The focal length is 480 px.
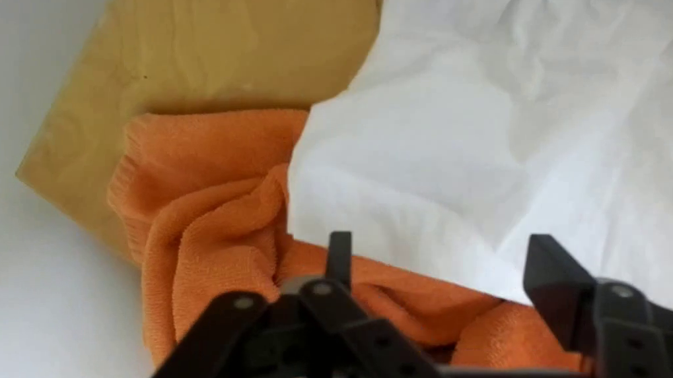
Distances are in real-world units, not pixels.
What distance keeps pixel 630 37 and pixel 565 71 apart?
24 mm

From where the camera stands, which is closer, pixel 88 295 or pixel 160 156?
pixel 160 156

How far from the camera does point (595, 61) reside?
0.612 feet

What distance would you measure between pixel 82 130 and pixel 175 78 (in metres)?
0.09

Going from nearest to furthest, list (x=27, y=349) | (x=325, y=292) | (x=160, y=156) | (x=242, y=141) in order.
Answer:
(x=325, y=292)
(x=242, y=141)
(x=160, y=156)
(x=27, y=349)

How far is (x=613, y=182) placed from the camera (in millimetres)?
211

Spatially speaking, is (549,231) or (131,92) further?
(131,92)

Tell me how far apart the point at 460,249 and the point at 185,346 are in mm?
139

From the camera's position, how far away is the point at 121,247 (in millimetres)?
390

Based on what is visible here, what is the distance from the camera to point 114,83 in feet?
0.93

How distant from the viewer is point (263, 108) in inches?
10.28

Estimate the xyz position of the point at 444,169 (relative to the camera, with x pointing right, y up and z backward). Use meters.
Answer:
(0.046, 0.008, -0.205)

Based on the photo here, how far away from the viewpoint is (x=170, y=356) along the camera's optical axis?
0.10 meters

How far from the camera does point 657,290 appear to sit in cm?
22.0

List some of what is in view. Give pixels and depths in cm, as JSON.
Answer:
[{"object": "orange cloth", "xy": [209, 149], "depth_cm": 27.2}]

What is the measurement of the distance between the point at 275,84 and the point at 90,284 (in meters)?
0.28

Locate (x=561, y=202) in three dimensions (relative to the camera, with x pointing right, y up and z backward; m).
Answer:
(0.098, -0.006, -0.209)

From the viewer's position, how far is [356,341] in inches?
3.67
